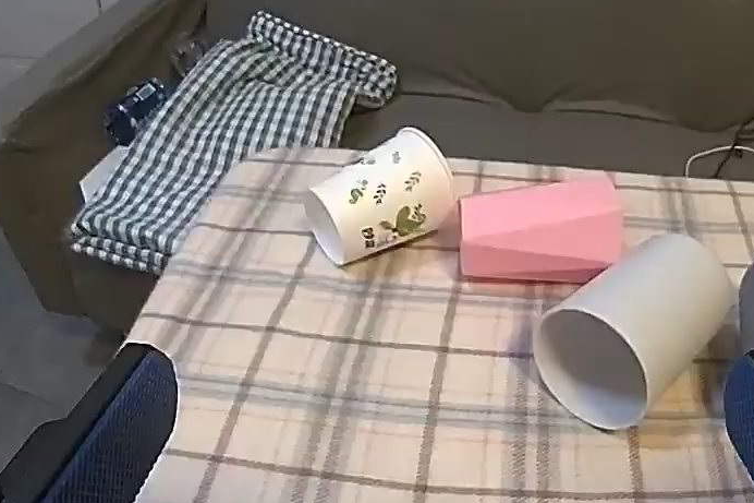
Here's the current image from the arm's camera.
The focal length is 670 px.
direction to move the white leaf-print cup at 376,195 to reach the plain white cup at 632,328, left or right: right
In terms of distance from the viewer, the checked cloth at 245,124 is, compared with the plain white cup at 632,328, farther.
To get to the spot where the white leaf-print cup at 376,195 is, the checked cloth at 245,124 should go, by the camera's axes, 23 cm to the right, 7 cm down and 48 cm back.
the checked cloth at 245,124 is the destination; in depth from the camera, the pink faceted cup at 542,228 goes farther
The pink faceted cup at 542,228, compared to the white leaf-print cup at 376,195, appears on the right side in the image.
